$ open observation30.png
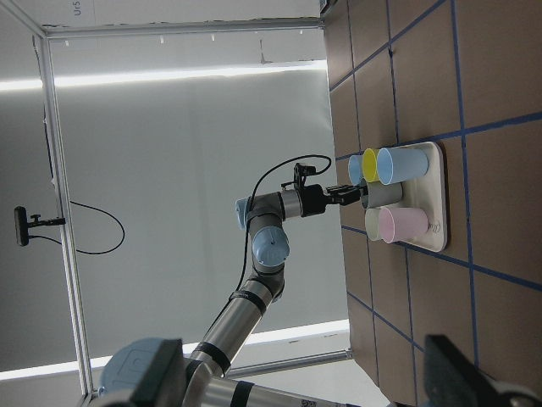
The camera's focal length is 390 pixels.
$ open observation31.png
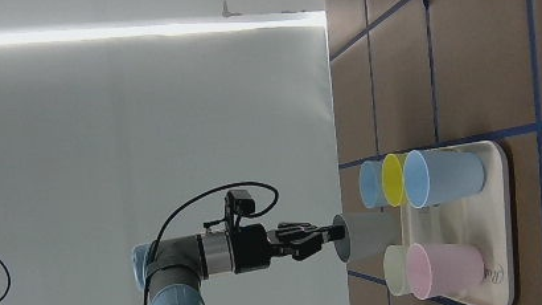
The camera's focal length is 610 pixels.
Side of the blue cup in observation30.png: right.
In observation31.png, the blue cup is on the right.
